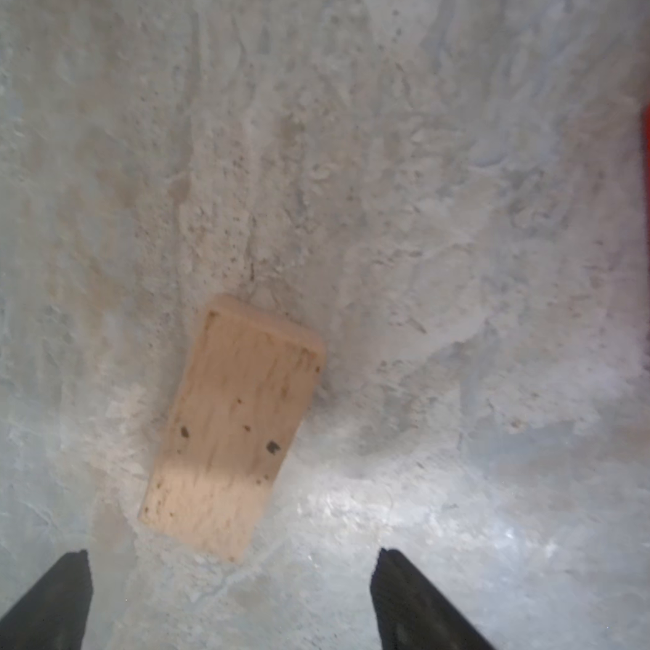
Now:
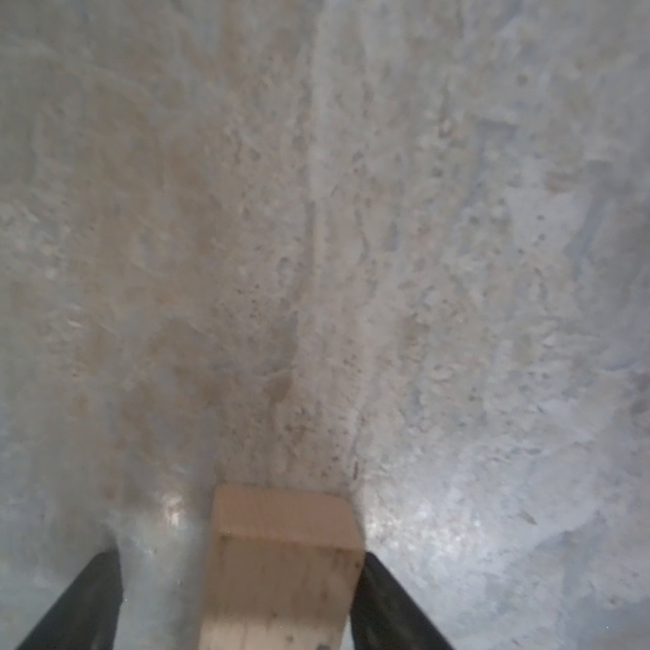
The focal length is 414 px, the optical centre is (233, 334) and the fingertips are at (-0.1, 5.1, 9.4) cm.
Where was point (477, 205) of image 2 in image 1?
[336, 5]
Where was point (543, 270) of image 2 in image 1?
[404, 65]
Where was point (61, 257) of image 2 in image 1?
[7, 75]
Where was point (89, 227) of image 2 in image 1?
[26, 47]
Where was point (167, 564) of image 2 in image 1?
[100, 361]
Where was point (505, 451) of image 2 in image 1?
[387, 253]
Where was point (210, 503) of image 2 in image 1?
[132, 302]
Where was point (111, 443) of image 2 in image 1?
[51, 242]
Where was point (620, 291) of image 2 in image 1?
[481, 83]
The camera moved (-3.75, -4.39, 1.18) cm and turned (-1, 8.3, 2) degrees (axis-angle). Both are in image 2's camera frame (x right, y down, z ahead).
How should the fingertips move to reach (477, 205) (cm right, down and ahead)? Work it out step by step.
Same point in image 1: (336, 5)
Lens distortion: small
Corrected for the turn = (336, 5) rotated by (1, -8.3, -2) degrees = (264, -1)
Disparity in x = 264 - 477 = -213 px
Pixels from centre = 264 - 233 = 31 px
Depth = (focal length * move right - pixels from centre * move ahead) / disparity = (414 * (-3.75) - 31 * 1.18) / (-213) = (-1552.5 - 36.58) / (-213) = -1589.08 / (-213) = 7.5 cm
Right of the camera = (x - centre x) * depth / focal length = (477 - 233) * 7.5 / 414 = 4.4 cm
Down from the camera = (y - centre y) * depth / focal length = (205 - 334) * 7.5 / 414 = -2.3 cm
Offset = (right, down, depth) - fingertips = (4.4, -2.3, 7.5) - (-0.1, 5.1, 9.4) = (4.5, -7.4, -1.9) cm
Between the fingers? no
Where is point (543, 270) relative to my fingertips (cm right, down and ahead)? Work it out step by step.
Same point in image 1: (404, 65)
Lens distortion: small
Corrected for the turn = (404, 65) rotated by (1, -8.3, -2) degrees = (330, 63)
Disparity in x = 330 - 543 = -213 px
Pixels from centre = 330 - 233 = 97 px
Depth = (focal length * move right - pixels from centre * move ahead) / disparity = (414 * (-3.75) - 97 * 1.18) / (-213) = (-1552.5 - 114.46) / (-213) = -1666.96 / (-213) = 7.8 cm
Right of the camera = (x - centre x) * depth / focal length = (543 - 233) * 7.8 / 414 = 5.8 cm
Down from the camera = (y - centre y) * depth / focal length = (270 - 334) * 7.8 / 414 = -1.2 cm
Offset = (right, down, depth) - fingertips = (5.8, -1.2, 7.8) - (-0.1, 5.1, 9.4) = (5.9, -6.3, -1.6) cm
Between the fingers? no
